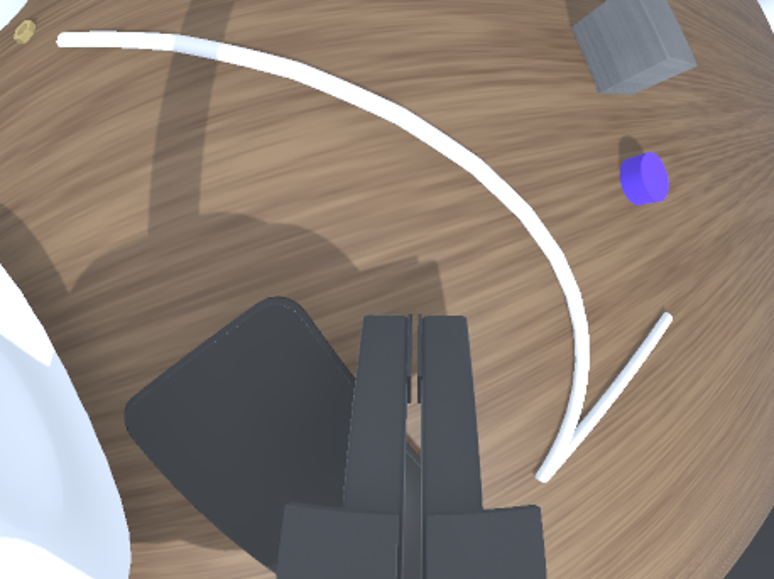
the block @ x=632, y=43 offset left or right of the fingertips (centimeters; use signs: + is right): +9.7
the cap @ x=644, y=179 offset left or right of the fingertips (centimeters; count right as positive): +10.6
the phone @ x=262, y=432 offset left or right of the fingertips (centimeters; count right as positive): -4.6
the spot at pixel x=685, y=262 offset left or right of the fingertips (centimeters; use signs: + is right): +15.9
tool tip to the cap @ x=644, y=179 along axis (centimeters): 6.4
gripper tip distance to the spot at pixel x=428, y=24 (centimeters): 11.9
